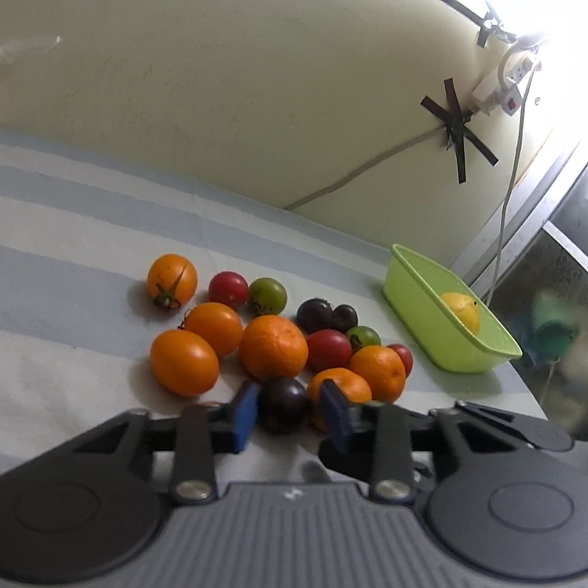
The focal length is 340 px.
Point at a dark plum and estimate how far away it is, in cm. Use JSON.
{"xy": [283, 404], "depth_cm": 15.6}
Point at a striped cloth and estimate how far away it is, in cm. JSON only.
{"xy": [35, 253], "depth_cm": 15.9}
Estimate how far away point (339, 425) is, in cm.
10.8
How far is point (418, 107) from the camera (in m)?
0.413
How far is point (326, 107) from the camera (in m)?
0.385
